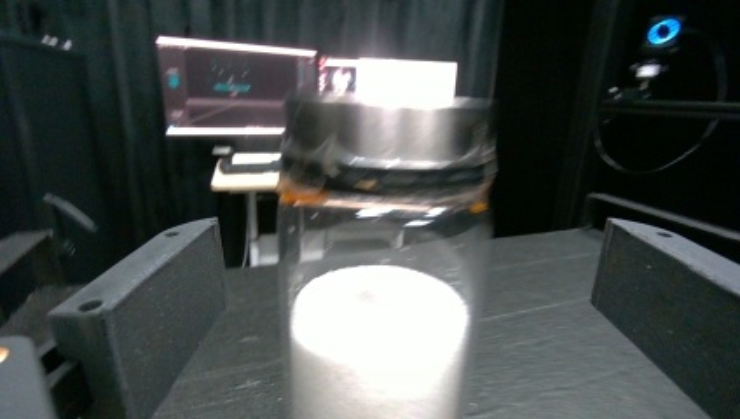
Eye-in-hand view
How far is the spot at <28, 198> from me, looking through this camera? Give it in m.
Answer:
I'd say 1.158 m.
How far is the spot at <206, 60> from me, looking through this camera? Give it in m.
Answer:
I'd say 1.648 m.
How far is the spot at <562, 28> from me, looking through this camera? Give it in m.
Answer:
I'd say 1.163 m.
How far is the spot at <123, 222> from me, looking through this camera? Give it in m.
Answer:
I'd say 1.871 m.
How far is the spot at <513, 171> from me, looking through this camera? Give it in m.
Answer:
I'd say 1.297 m.
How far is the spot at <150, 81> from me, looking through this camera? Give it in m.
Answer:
I'd say 1.795 m.
